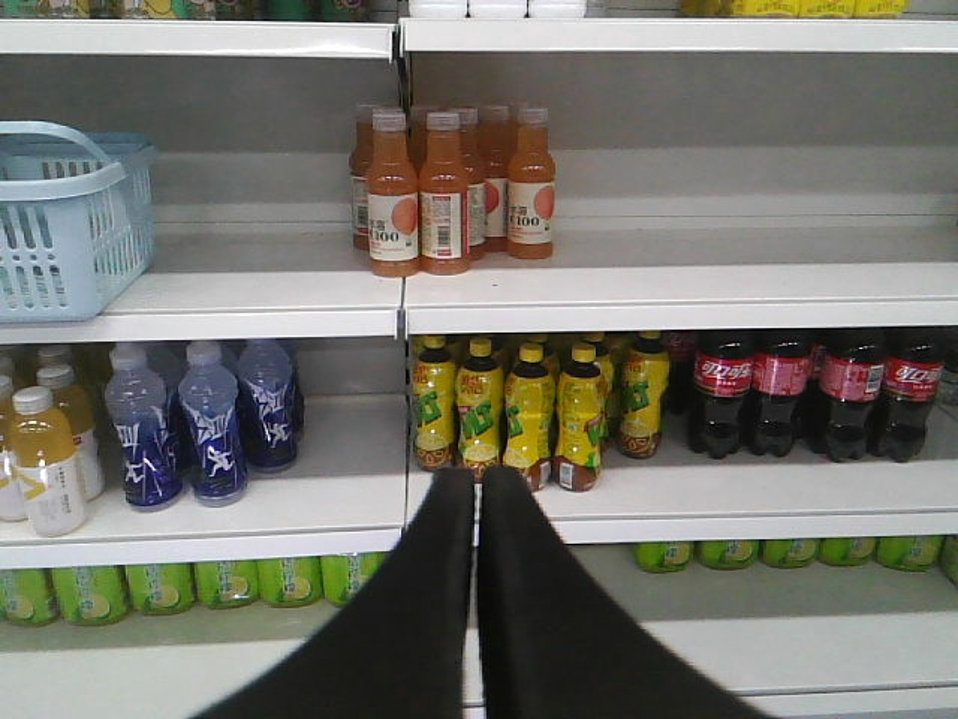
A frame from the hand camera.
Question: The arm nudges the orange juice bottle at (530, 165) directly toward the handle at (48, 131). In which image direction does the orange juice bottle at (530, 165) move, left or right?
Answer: left

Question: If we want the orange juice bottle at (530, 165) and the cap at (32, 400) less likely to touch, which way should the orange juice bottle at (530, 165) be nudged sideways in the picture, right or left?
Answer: right

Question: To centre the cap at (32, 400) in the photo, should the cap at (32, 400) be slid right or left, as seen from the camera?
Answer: right

